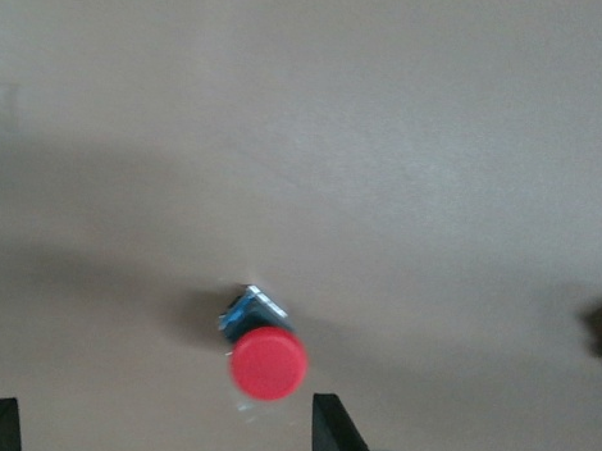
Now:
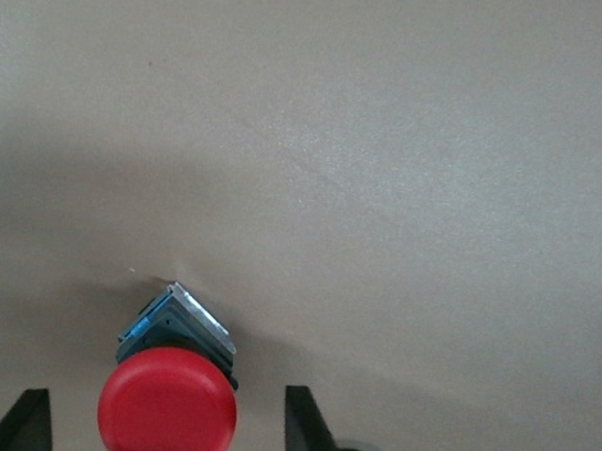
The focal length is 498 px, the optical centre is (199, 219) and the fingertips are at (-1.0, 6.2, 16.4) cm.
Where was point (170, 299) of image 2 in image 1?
[253, 297]
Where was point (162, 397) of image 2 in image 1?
[266, 354]
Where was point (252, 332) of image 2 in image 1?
[303, 314]
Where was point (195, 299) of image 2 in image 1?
[266, 295]
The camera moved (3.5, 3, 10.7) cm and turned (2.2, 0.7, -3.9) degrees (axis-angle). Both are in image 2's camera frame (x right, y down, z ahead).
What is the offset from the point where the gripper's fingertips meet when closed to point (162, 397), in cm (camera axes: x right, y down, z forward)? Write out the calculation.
Match in image 1: (266, 354)
Lens distortion: small
Corrected for the turn = (266, 354) rotated by (-2.2, -0.7, 3.9) degrees = (250, 379)
Disparity in x = 250 - 162 = 88 px
Pixels from centre = 250 - 199 = 51 px
Depth = (focal length · move right - pixels from centre · move ahead) / disparity = (498 · 3.5 - 51 · 10.7) / 88 = (1743 - 545.7) / 88 = 1197.3 / 88 = 13.6 cm
Right of the camera = (x - centre x) · depth / focal length = (162 - 199) · 13.6 / 498 = -1.0 cm
Down from the camera = (y - centre y) · depth / focal length = (397 - 219) · 13.6 / 498 = 4.9 cm
Offset = (right, down, depth) - fingertips = (-1.0, 4.9, 13.6) - (-1.0, 6.2, 16.4) = (0.0, -1.3, -2.8) cm
Between the fingers? maybe
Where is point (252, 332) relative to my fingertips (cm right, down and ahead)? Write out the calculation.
Match in image 1: (303, 314)
Lens distortion: small
Corrected for the turn = (303, 314) rotated by (-2.2, -0.7, 3.9) degrees = (290, 340)
Disparity in x = 290 - 252 = 38 px
Pixels from centre = 290 - 199 = 91 px
Depth = (focal length · move right - pixels from centre · move ahead) / disparity = (498 · 3.5 - 91 · 10.7) / 38 = (1743 - 973.7) / 38 = 769.3 / 38 = 20.2 cm
Right of the camera = (x - centre x) · depth / focal length = (252 - 199) · 20.2 / 498 = 2.1 cm
Down from the camera = (y - centre y) · depth / focal length = (332 - 219) · 20.2 / 498 = 4.6 cm
Offset = (right, down, depth) - fingertips = (2.1, 4.6, 20.2) - (-1.0, 6.2, 16.4) = (3.1, -1.6, 3.8) cm
Between the fingers? no
